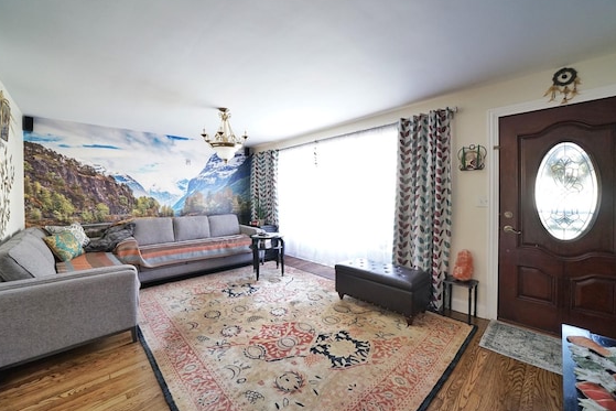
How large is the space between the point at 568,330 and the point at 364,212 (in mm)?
2498

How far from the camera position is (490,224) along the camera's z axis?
105 inches

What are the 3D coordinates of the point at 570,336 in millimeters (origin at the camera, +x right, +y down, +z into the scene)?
(1470, 734, 1478)

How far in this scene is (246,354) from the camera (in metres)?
2.06

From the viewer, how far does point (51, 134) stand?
368 centimetres

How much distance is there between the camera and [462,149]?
9.25ft

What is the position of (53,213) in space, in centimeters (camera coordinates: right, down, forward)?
(-381, 11, 373)

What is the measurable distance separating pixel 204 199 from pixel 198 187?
0.27 m

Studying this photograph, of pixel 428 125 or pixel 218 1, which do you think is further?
pixel 428 125

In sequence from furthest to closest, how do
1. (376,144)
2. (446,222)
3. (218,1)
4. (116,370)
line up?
(376,144) > (446,222) > (116,370) > (218,1)

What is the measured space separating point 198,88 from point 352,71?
5.25 feet

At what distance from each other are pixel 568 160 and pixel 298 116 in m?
2.94

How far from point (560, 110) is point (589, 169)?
56 centimetres

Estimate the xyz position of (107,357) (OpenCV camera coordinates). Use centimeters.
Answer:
(-160, 121, 202)

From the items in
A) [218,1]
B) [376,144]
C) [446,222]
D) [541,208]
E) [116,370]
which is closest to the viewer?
[218,1]

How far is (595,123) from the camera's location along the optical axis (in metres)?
2.15

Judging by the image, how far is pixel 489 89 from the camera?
2.64 m

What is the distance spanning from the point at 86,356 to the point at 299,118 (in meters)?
3.46

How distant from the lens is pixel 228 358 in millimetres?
2006

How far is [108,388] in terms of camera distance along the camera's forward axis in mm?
1701

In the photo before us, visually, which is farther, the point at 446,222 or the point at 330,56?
the point at 446,222

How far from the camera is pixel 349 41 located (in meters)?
1.85

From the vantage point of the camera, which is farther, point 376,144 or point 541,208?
point 376,144
